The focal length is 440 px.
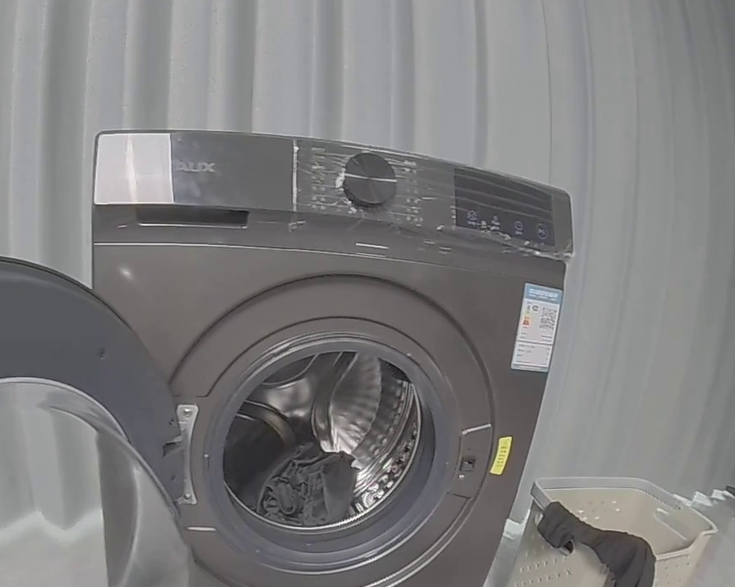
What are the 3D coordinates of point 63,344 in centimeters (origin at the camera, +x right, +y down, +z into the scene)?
(-22.2, 2.8, 27.4)

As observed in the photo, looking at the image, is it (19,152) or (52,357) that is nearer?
(52,357)

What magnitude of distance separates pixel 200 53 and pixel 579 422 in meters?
1.496

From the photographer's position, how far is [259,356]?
495 mm

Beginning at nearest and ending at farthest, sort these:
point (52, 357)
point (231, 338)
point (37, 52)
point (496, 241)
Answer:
point (52, 357) < point (231, 338) < point (496, 241) < point (37, 52)

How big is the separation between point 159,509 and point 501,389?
0.462 meters

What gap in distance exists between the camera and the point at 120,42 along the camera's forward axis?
2.837 feet

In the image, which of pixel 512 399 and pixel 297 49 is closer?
pixel 512 399

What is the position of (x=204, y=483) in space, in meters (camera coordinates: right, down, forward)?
(-0.192, 0.230, 0.476)

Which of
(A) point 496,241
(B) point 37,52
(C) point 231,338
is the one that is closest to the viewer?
(C) point 231,338

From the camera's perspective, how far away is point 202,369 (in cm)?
47.3

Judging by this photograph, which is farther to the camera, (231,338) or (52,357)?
(231,338)

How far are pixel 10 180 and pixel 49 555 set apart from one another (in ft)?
2.956

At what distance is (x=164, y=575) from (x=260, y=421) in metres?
0.480

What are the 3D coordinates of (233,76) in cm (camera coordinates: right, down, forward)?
(-26.6, -50.6, 96.4)

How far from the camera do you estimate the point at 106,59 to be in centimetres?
86.6

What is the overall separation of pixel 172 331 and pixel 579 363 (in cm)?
132.9

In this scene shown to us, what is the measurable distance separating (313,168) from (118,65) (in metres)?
0.711

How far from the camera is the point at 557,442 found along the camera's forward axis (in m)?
1.414

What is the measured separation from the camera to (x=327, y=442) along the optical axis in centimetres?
81.4

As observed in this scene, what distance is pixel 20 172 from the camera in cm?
79.7

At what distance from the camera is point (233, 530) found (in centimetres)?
49.1

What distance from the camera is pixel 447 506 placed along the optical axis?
59.6 cm
